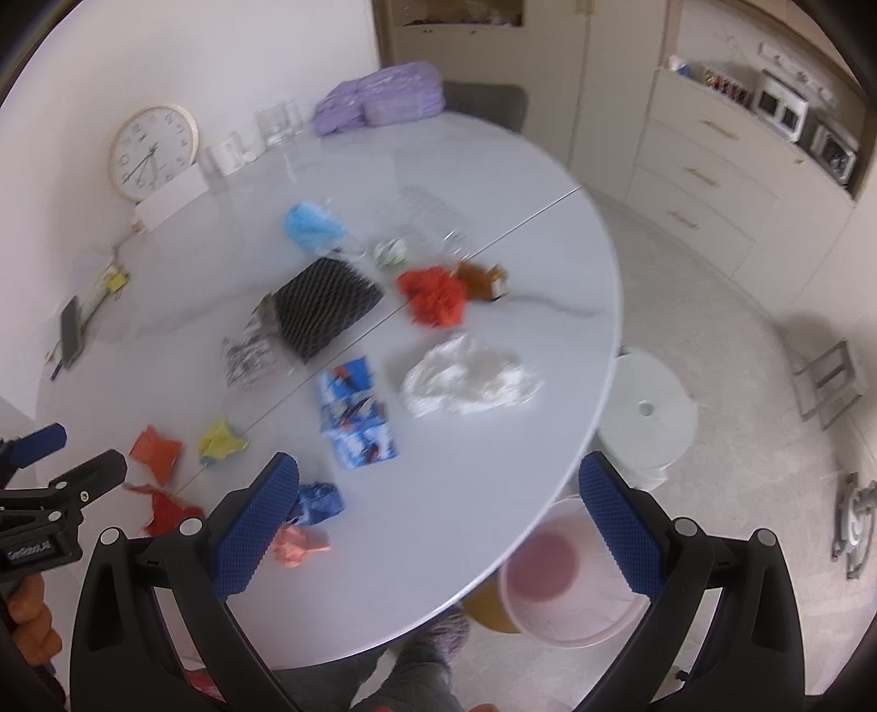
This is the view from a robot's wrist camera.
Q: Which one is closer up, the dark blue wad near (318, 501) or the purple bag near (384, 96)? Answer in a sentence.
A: Looking at the dark blue wad near (318, 501) and the purple bag near (384, 96), what sits nearer the lens is the dark blue wad.
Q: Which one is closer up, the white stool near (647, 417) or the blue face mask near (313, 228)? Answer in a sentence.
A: Looking at the white stool near (647, 417) and the blue face mask near (313, 228), what sits nearer the lens is the blue face mask.
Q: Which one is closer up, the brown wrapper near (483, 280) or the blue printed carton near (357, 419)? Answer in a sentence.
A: Looking at the brown wrapper near (483, 280) and the blue printed carton near (357, 419), what sits nearer the lens is the blue printed carton.
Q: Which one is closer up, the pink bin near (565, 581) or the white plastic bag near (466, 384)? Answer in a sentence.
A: Looking at the pink bin near (565, 581) and the white plastic bag near (466, 384), what sits nearer the lens is the white plastic bag.
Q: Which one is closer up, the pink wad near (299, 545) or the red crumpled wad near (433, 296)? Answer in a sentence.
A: Looking at the pink wad near (299, 545) and the red crumpled wad near (433, 296), what sits nearer the lens is the pink wad.
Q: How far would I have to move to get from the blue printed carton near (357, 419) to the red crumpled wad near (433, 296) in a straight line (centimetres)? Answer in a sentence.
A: The red crumpled wad near (433, 296) lies at a distance from the blue printed carton near (357, 419) of about 14.2 centimetres.
